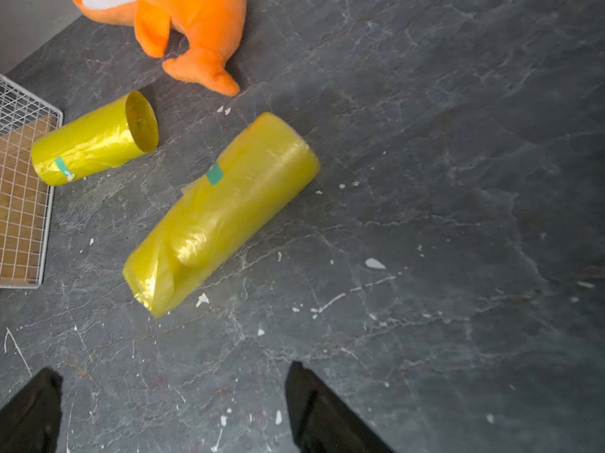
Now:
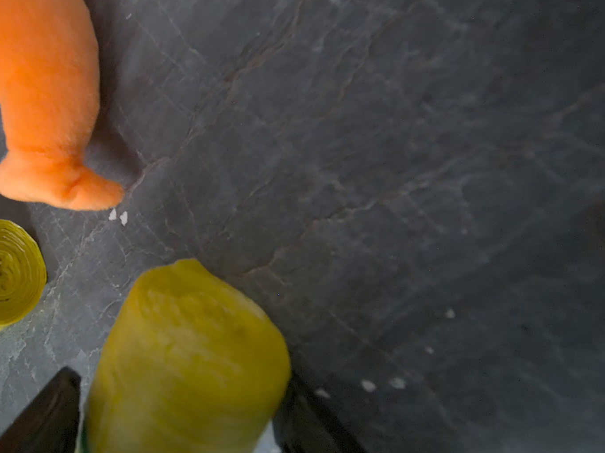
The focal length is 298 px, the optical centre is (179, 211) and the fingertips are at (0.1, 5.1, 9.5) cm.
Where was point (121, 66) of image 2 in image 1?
[251, 33]
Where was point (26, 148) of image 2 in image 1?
[204, 47]
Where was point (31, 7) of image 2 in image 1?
out of view
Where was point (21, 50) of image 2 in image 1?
[220, 2]
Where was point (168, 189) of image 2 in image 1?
[261, 97]
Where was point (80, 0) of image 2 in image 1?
out of view
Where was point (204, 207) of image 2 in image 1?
[280, 107]
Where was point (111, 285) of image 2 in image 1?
[207, 147]
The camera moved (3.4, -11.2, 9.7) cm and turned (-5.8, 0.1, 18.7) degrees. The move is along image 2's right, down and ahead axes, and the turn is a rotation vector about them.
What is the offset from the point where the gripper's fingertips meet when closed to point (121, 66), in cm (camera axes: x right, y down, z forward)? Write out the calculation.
Match in image 1: (251, 33)
Lens distortion: small, but non-square pixels can throw off triangulation
Depth by eye ~ 13.4 cm
Right of the camera ~ -2.6 cm
Down from the camera ~ -6.1 cm
From the fingertips = (right, down, depth) - fingertips = (-2.6, -6.1, 13.4) - (0.1, 5.1, 9.5) = (-2.7, -11.2, 3.9) cm
Between the fingers? no
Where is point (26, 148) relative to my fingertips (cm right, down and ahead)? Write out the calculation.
Match in image 1: (204, 47)
Lens distortion: small, but non-square pixels can throw off triangulation
Depth by eye ~ 11.0 cm
Right of the camera = (x - centre x) * depth / focal length = (26 - 179) * 11.0 / 298 = -5.6 cm
Down from the camera = (y - centre y) * depth / focal length = (148 - 211) * 11.0 / 298 = -2.3 cm
From the fingertips = (right, down, depth) - fingertips = (-5.6, -2.3, 11.0) - (0.1, 5.1, 9.5) = (-5.7, -7.4, 1.5) cm
Between the fingers? no
